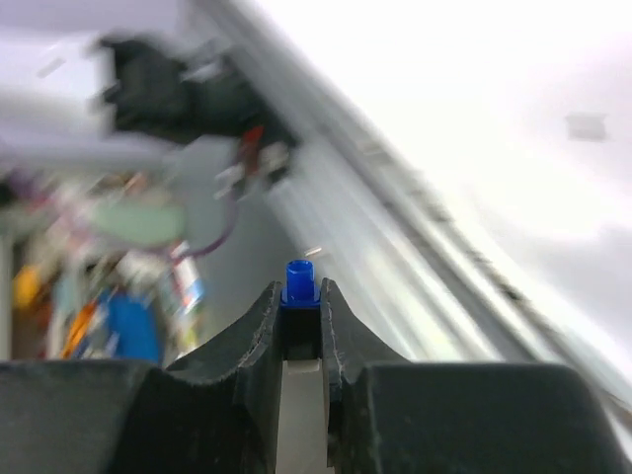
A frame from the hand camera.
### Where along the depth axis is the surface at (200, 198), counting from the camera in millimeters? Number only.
541

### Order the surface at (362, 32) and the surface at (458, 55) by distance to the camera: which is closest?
surface at (458, 55)

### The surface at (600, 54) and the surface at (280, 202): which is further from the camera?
surface at (280, 202)

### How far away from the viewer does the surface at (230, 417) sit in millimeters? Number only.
48

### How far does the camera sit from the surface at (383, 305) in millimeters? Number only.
269

